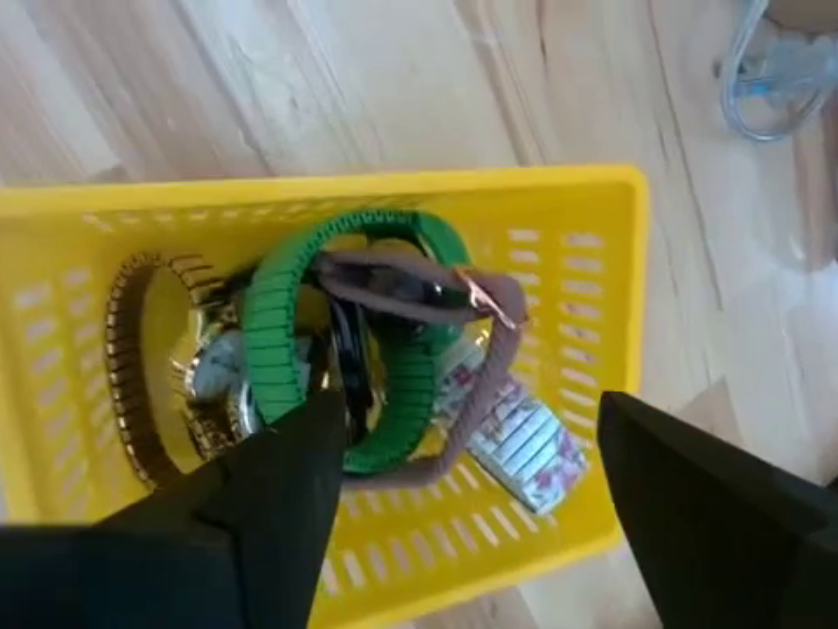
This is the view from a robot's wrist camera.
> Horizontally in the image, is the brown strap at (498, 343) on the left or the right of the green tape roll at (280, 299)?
Right.
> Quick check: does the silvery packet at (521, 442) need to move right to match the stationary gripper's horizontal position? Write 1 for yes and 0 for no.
0
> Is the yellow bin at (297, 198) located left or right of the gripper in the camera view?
Left.
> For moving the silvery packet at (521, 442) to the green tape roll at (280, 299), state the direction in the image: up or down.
Up.
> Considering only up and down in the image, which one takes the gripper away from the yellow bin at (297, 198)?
Down.
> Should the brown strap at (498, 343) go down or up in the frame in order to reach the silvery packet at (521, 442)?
Down.
